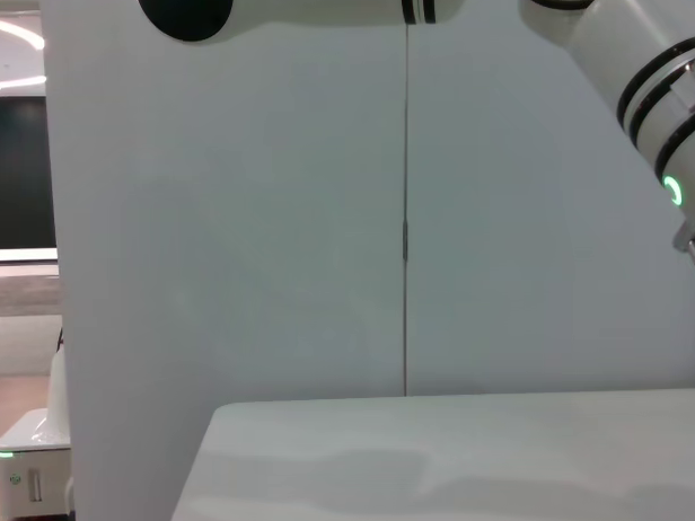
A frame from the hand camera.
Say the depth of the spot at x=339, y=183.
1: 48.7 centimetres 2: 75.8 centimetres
2

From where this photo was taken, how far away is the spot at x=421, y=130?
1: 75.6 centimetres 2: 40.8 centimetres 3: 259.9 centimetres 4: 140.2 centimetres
1

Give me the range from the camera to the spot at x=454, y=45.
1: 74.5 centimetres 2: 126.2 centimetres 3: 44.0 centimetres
1

